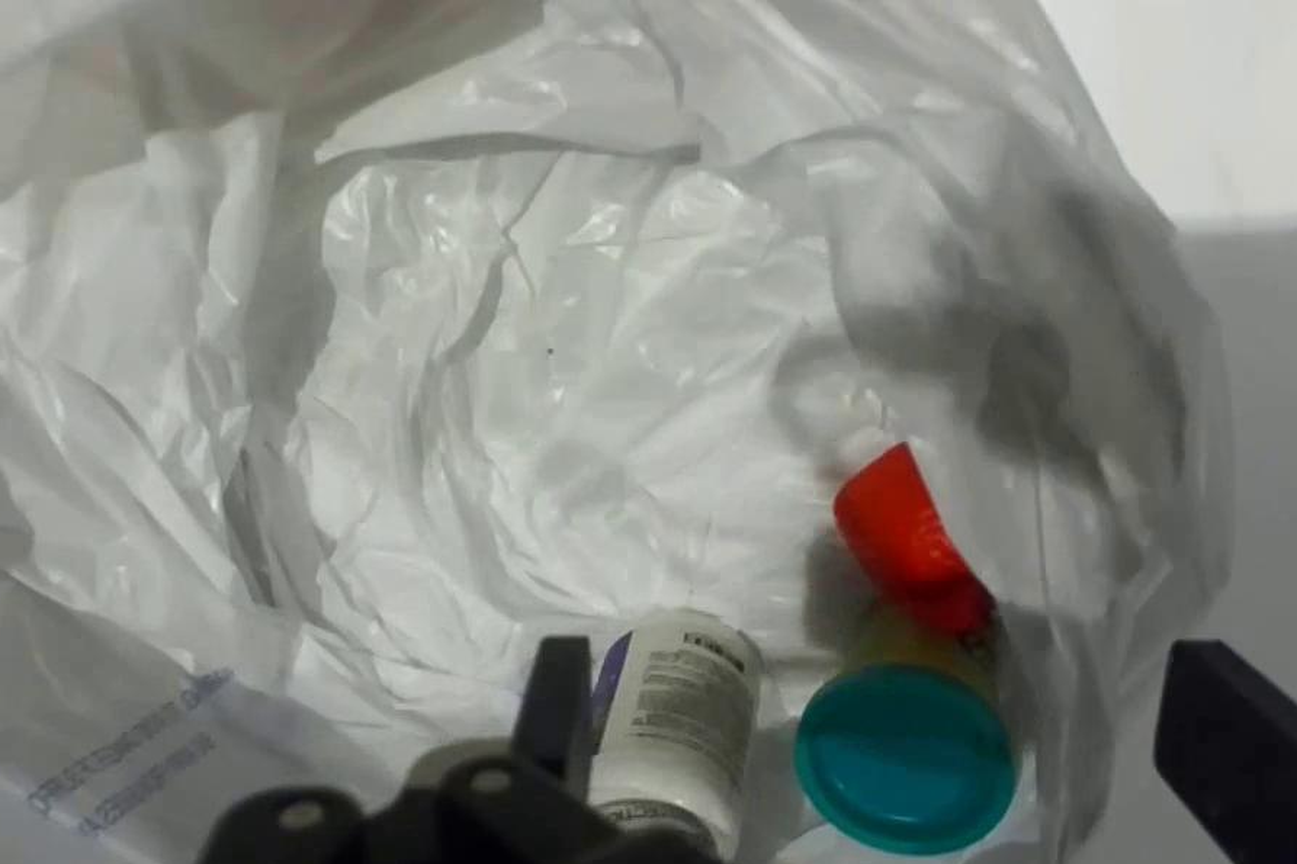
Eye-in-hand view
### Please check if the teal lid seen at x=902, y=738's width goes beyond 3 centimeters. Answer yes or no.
yes

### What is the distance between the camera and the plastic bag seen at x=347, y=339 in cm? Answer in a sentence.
The depth is 29.4 centimeters.

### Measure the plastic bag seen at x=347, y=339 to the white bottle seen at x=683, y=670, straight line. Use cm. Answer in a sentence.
They're about 13.0 centimeters apart.

